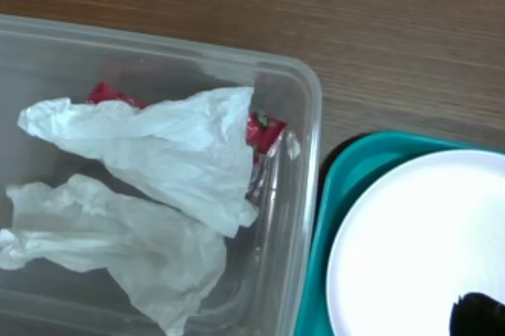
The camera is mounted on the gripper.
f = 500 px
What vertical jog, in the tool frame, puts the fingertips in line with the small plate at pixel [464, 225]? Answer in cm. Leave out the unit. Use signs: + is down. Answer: 13
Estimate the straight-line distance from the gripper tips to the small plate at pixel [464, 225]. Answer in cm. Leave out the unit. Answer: 30
